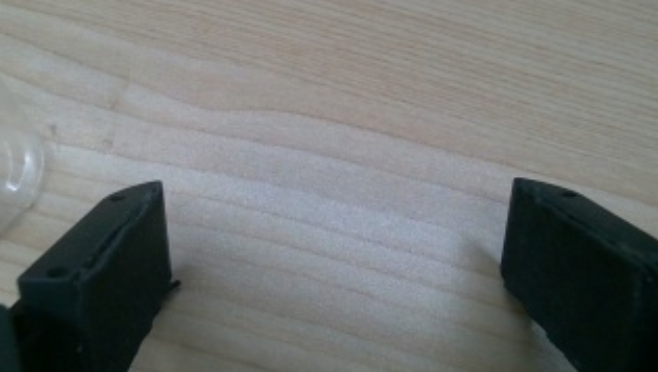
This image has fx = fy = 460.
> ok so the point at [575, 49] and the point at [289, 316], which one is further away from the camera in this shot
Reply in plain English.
For the point at [575, 49] versus the point at [289, 316], the deeper object is the point at [575, 49].
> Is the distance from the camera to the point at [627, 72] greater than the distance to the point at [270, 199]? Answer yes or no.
yes
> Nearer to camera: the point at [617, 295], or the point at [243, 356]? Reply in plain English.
Looking at the point at [617, 295] and the point at [243, 356], the camera sits closer to the point at [617, 295].
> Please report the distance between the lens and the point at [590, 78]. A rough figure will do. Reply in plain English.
The point at [590, 78] lies at roughly 14 centimetres from the camera.
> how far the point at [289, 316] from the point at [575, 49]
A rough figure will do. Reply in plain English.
A straight line from the point at [289, 316] to the point at [575, 49] would be 12 centimetres long.
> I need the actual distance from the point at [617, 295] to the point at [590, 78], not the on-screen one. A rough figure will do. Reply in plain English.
The straight-line distance between the point at [617, 295] and the point at [590, 78] is 9 centimetres.
